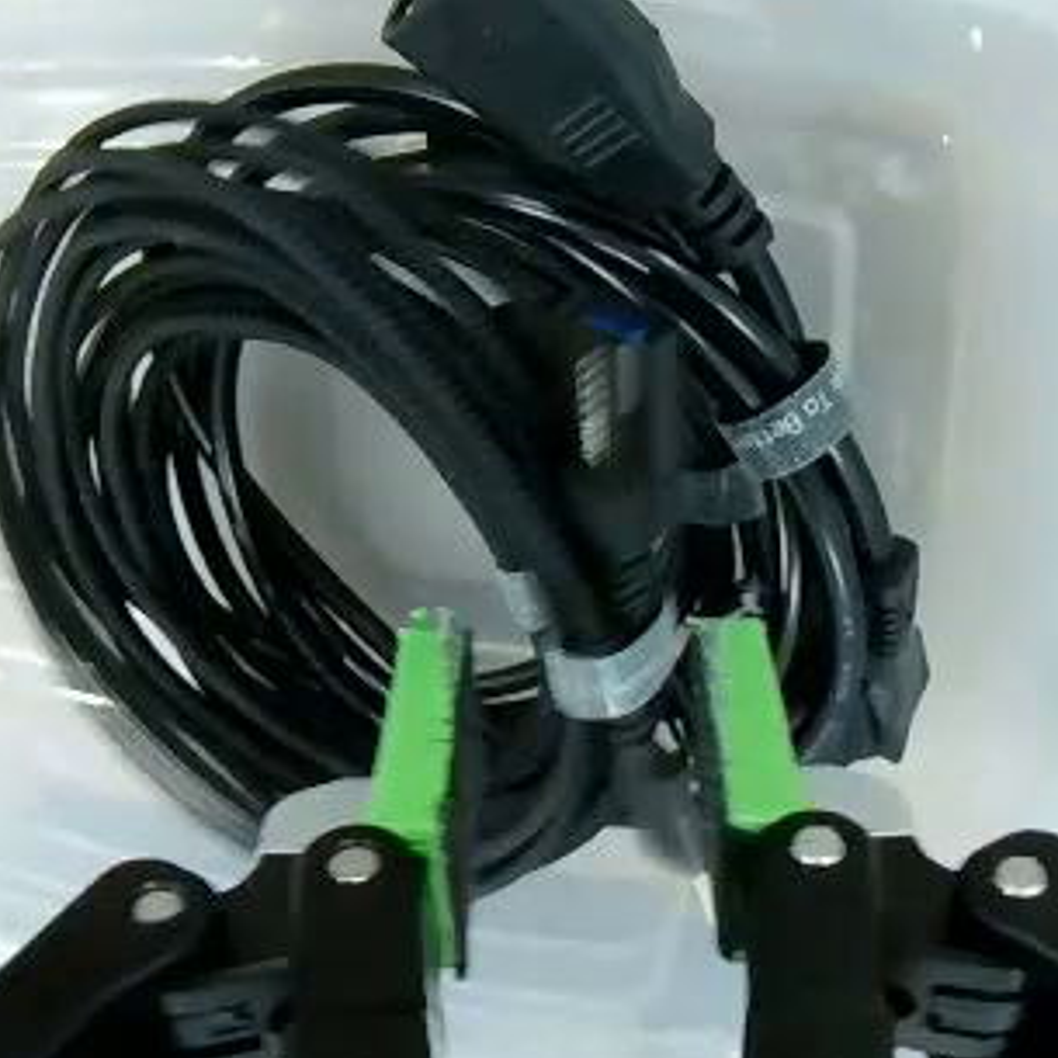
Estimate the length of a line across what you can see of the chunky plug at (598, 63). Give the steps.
Actual span ~ 2.3 cm
Edge pixels: (528, 155), (638, 12)
Span in the image = sqrt((638 - 528)**2 + (155 - 12)**2) = 180 px
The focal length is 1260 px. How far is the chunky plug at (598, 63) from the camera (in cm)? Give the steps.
Depth = focal length * actual span / span in the image = 1260 * 2.3 / 180 = 16.1 cm
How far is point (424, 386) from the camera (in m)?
0.169
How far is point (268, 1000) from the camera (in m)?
0.095
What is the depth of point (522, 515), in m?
0.169
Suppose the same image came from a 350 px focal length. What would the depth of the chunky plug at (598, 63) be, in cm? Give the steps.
Depth = focal length * actual span / span in the image = 350 * 2.3 / 180 = 4.5 cm
